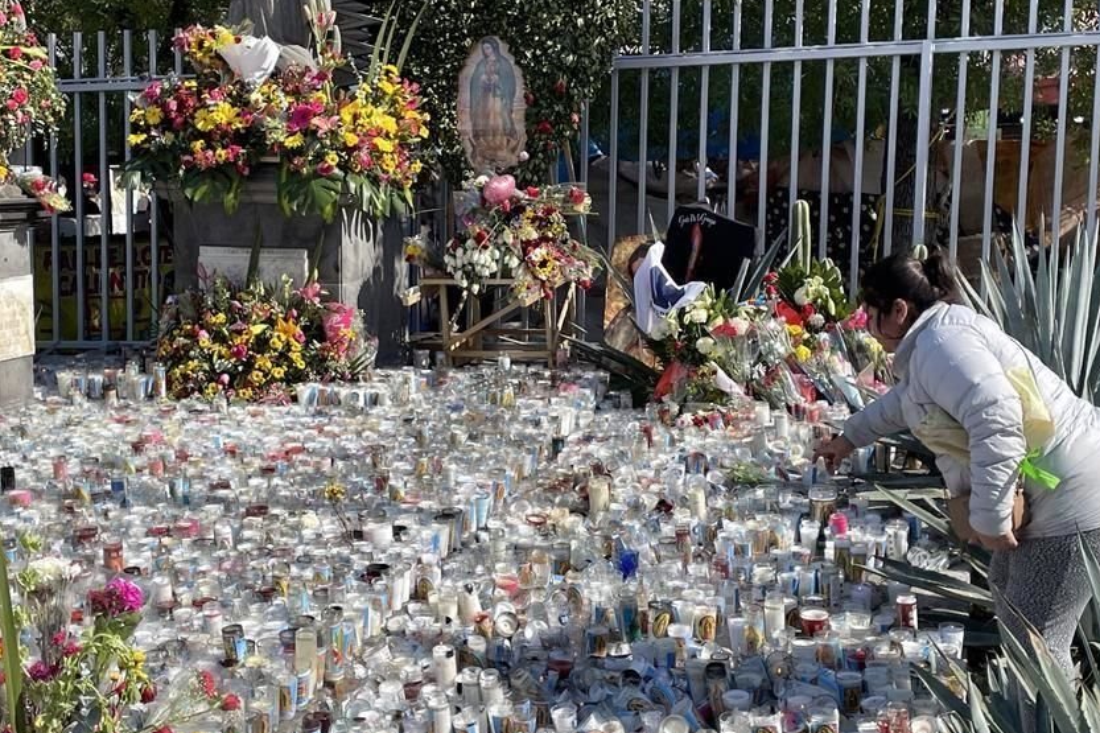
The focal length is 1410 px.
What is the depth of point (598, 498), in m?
5.242
